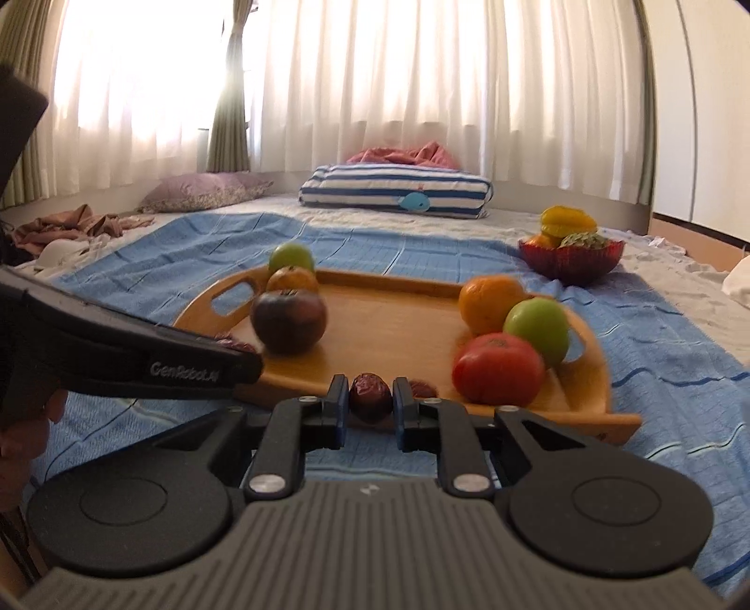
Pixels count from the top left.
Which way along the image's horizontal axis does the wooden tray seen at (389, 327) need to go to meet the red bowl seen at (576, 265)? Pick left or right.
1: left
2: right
2
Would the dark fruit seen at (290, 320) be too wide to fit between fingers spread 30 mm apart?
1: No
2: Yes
2
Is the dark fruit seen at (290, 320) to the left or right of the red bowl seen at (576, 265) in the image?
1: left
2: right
1
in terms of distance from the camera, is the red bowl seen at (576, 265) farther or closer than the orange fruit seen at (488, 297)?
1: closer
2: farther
2
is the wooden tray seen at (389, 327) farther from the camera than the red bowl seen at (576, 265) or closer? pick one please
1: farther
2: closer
2
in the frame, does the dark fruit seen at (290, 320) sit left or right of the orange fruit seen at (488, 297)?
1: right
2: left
2
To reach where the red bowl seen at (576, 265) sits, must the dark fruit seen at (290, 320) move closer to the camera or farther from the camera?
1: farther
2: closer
1
